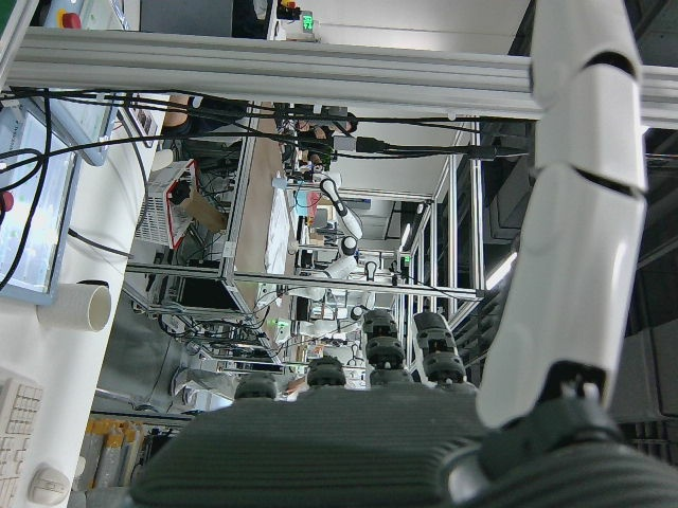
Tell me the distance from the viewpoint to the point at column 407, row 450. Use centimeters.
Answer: 9.6
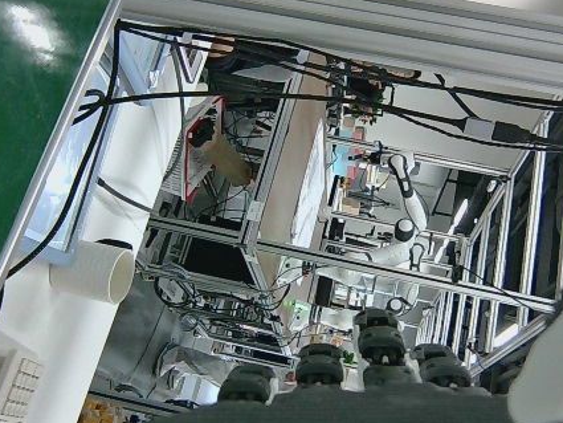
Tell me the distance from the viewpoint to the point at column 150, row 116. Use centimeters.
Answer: 114.5
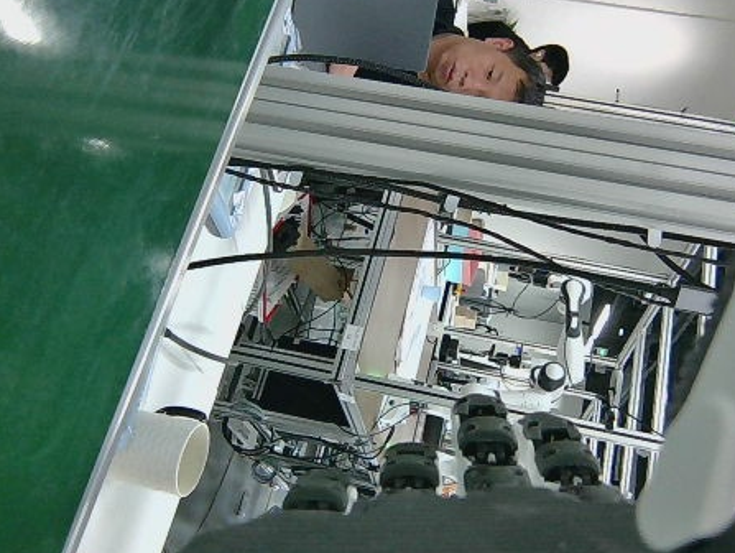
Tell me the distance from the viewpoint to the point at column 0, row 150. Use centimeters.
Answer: 18.9
